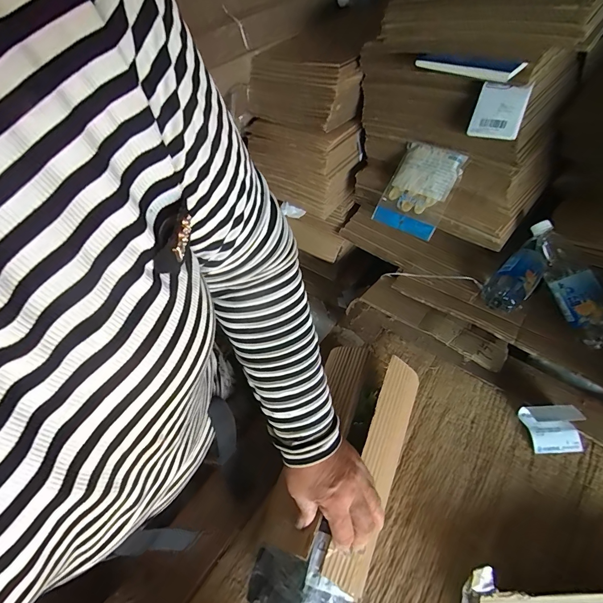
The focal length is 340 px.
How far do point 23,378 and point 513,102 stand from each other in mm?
754

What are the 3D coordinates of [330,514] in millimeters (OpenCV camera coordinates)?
(30, 219, 354)

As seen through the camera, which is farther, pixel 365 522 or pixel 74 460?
pixel 365 522

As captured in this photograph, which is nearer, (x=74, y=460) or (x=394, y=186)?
(x=74, y=460)

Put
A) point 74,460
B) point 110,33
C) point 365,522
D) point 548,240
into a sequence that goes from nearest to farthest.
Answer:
point 110,33 → point 74,460 → point 365,522 → point 548,240

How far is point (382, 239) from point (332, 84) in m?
0.343

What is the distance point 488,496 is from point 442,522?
8.5 cm

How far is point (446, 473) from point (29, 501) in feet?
1.814

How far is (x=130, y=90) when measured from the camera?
0.486 feet

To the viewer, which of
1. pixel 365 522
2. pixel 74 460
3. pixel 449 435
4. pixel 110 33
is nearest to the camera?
pixel 110 33

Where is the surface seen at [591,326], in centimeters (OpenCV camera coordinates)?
(50.0, 4.3, 59.2)

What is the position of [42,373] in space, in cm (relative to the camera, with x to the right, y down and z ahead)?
(-10.8, 3.0, 14.4)

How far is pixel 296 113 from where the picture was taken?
81.5 cm

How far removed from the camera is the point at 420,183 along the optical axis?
0.705 m

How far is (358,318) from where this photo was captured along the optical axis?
72.7 cm

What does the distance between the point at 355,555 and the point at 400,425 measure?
183 mm

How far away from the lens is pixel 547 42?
21.51 inches

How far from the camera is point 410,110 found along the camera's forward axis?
2.332 feet

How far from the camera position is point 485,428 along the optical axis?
22.94 inches

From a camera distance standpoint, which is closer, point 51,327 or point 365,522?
point 51,327

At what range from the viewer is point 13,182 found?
12.4cm

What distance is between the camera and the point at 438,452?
560 millimetres

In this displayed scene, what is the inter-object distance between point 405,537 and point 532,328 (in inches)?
17.13
